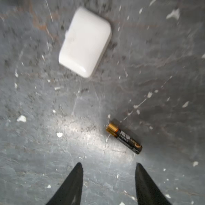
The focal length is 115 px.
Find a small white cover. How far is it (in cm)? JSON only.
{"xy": [84, 42], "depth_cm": 11.0}
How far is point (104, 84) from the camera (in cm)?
12.4
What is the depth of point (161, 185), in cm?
13.2
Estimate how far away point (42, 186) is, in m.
0.15
